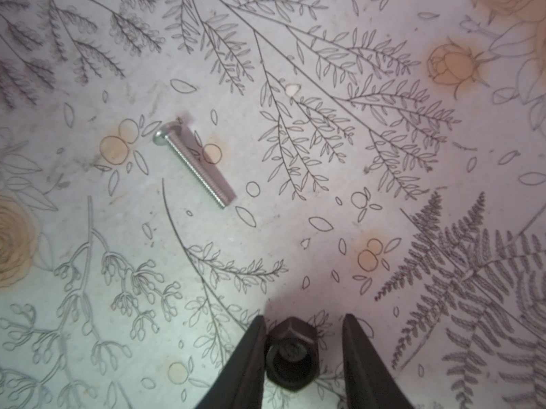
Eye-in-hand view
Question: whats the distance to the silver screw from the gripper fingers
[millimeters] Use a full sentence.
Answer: The gap from the gripper tips to the silver screw is around 96mm.

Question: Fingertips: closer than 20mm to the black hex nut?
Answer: yes

